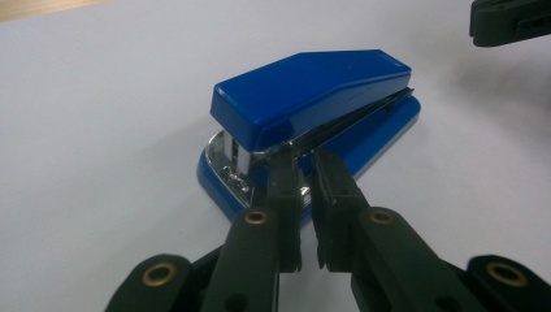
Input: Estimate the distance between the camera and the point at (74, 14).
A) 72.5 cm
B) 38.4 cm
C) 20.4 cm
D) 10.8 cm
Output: C)
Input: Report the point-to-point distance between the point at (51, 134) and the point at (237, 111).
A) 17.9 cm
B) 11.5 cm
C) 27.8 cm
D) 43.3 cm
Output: B)
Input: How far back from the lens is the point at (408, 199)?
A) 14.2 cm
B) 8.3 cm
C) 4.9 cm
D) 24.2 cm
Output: A)
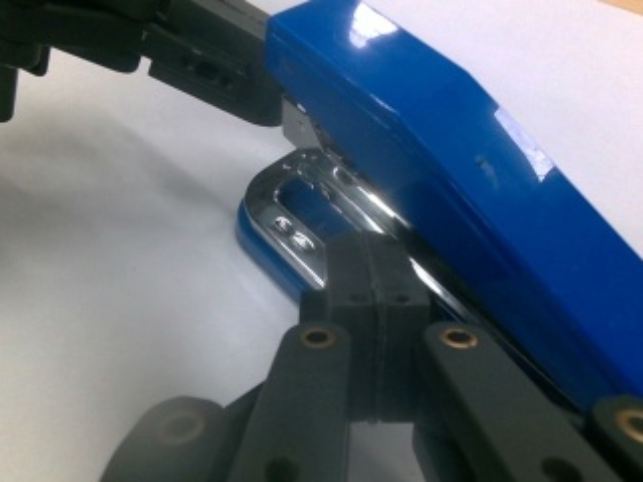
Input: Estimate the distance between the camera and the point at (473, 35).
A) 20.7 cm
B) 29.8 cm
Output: A)
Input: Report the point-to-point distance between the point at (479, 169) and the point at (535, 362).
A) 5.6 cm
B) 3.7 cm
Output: B)
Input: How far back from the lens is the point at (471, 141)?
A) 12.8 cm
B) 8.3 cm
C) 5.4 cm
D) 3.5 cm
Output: B)
